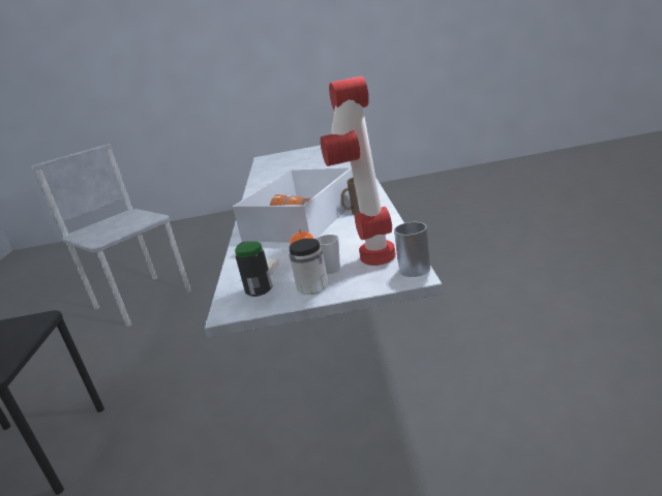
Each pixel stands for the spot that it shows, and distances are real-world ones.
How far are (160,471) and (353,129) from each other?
4.161 ft

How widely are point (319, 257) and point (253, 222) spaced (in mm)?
445

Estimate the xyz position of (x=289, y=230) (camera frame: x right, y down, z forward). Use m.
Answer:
(-0.128, -0.052, 1.480)

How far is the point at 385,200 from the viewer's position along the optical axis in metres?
1.698

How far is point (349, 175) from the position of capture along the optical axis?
5.544 ft

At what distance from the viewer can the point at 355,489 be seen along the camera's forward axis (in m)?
1.414

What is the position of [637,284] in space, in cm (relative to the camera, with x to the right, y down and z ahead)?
(133.2, 16.0, 210.9)

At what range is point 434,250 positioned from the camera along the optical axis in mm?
2737

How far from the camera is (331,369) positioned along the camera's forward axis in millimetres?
1932

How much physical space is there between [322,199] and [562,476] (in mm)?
1042

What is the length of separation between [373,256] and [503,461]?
29.03 inches

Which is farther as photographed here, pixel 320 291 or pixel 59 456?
pixel 59 456

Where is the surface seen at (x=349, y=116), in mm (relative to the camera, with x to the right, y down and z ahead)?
(43, -312, 1148)

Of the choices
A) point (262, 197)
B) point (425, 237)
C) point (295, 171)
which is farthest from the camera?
point (295, 171)

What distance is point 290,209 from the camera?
1442 mm

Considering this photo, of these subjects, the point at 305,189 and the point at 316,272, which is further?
the point at 305,189

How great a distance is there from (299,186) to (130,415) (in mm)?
1100

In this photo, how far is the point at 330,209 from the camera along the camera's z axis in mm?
1570

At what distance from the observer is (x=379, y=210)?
1229 mm

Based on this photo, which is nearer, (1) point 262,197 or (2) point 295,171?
(1) point 262,197

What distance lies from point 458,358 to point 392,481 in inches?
23.74

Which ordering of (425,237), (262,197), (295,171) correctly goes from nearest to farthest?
(425,237) < (262,197) < (295,171)

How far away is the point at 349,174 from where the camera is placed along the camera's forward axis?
1.690 metres
